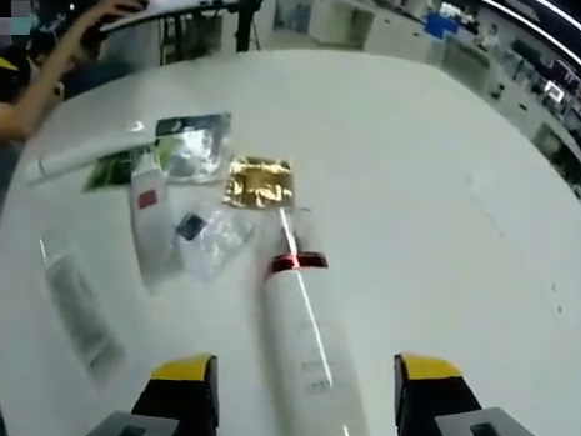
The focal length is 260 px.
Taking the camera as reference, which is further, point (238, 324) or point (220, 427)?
point (238, 324)

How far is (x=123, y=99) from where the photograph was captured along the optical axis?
341 millimetres

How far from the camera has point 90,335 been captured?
0.382 feet

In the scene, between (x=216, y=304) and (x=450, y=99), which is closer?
(x=216, y=304)

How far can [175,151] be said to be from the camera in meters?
0.259

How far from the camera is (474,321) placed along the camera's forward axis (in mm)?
185

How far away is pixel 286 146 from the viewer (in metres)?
0.291

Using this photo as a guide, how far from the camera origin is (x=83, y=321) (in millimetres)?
120

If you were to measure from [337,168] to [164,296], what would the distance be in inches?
8.26

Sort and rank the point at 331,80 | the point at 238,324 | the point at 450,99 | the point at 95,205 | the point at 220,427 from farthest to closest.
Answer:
the point at 450,99 > the point at 331,80 > the point at 95,205 > the point at 238,324 > the point at 220,427

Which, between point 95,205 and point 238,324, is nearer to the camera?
point 238,324

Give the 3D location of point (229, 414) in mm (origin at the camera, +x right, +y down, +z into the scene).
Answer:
(-40, 120, 128)

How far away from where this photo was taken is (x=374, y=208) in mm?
250

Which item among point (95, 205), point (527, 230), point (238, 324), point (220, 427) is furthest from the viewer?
point (527, 230)

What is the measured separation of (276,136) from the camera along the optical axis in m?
0.301

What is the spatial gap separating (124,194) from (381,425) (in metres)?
0.292

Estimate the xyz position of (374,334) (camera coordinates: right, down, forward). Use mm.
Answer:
(61, 84, 173)

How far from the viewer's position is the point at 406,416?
5.7cm

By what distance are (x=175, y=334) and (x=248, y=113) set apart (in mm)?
277

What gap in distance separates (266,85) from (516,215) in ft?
1.445

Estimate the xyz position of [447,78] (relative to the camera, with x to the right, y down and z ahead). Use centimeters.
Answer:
(52.8, -50.0, 70.5)

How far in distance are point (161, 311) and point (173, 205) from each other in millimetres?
97

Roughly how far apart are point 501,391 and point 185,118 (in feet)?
1.495
